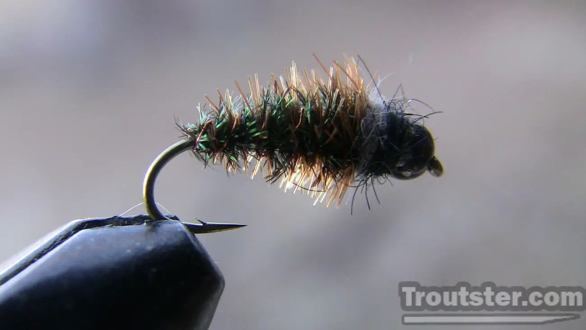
The vector from the artificial fly lure at (310, 134) to the spot at pixel (161, 242) has a length of 8 mm.
The range from the camera to the artificial fly lure at (310, 134) is 20 mm.
The estimated depth of the spot at pixel (202, 129) from the camera is 21 mm.
The segment joining the spot at pixel (124, 281) and the spot at pixel (202, 129) has a length of 8 mm.
Measured from the camera, the spot at pixel (413, 262) is 28 mm away.
In this image, the depth of the spot at pixel (161, 242) is roughly 16 mm.
The distance from the camera to the spot at pixel (124, 281) is 15 mm.
